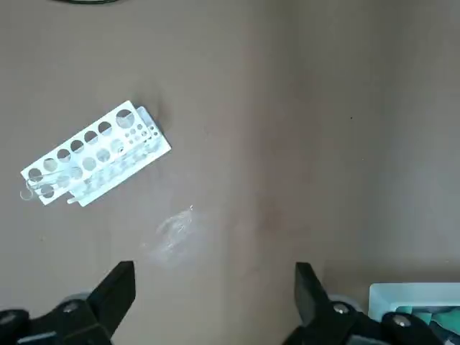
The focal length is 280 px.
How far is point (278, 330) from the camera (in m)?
0.626
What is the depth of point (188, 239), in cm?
59.1
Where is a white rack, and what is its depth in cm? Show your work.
Location: (94, 155)
Endpoints: (38, 198), (154, 121)
Span in pixels = √((154 − 38)² + (198 − 121)²) = 139 px
Physical span ≈ 24.1 cm
Depth = focal length × physical span ÷ span in pixels = 280 × 24.1 ÷ 139 = 48.5 cm
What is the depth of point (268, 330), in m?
0.625
